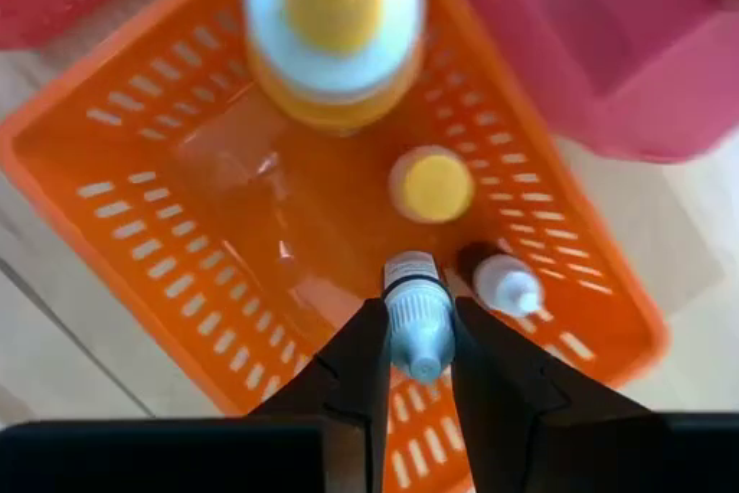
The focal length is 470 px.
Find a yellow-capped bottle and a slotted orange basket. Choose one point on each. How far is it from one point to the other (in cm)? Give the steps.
Yellow-capped bottle: at (336, 38), depth ≈ 6.9 cm
Slotted orange basket: at (114, 203), depth ≈ 13.2 cm
Gap across the image ≈ 7.2 cm
Depth gap = 13.2 − 6.9 = 6.3 cm
Straight-line distance = √(gap across the image² + depth gap²) = √(7.2² + 6.3²) = 9.6 cm
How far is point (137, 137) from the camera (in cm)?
14.7
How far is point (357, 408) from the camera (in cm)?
6.0
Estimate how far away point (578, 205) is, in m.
0.12
